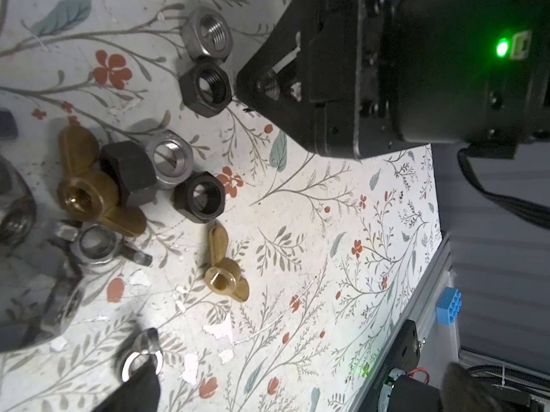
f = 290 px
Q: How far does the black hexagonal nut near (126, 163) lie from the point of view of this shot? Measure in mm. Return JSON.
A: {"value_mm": 114}
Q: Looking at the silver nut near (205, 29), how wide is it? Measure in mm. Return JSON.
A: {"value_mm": 27}
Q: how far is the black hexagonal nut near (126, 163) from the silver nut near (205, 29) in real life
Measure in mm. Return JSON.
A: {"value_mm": 85}
